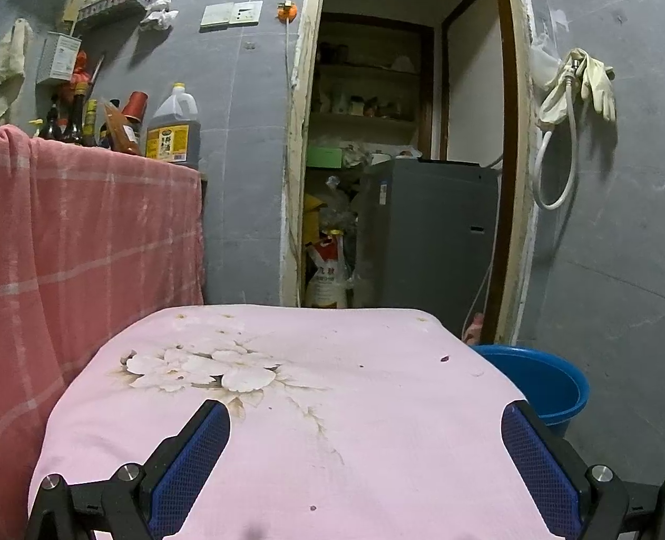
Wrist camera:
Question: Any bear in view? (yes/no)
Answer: no

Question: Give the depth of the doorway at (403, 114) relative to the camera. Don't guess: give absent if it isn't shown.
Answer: 2.013 metres

